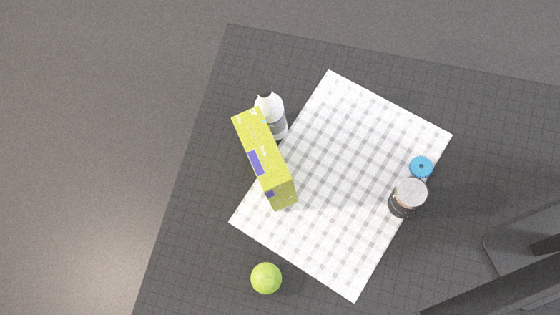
> hey which is further back, the can seen at <408, 197> or the point at <212, 220>
Format: JSON
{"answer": "point at <212, 220>"}
> How far from the camera would you say the bottle seen at <272, 109> is? Give it in cm. Format: JSON
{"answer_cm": 99.3}
> How far into the scene is the gear seen at <418, 170>, counting from the camera? Give it in cm. Format: JSON
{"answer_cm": 108.1}
> Farther one, the point at <266, 125> or the point at <496, 75>? Format: JSON
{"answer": "point at <496, 75>"}
> Report the depth value at the box seen at <265, 158>. Give it in cm. Format: JSON
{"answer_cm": 91.4}
> What distance separates the point at <503, 134> from the camera? Give it in cm. Format: JSON
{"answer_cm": 110.4}
> the camera and the point at <546, 212> less than 43 cm apart? Format: JSON
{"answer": false}
> What's the range from the camera to the point at <393, 236>? Give it in cm. Format: JSON
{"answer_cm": 106.0}
